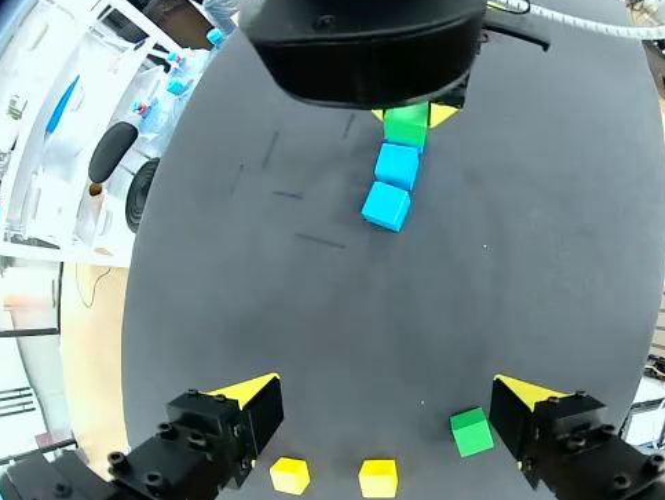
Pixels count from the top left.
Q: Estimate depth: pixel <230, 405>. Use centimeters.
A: 7.4 centimeters.
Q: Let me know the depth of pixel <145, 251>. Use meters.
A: 0.368 meters.
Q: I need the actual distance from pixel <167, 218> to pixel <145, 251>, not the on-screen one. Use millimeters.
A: 66 millimeters.
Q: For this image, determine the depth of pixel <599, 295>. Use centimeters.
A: 18.1 centimeters.
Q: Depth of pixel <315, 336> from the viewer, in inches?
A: 10.4 inches.
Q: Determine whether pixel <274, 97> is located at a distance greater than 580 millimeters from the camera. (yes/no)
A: No.
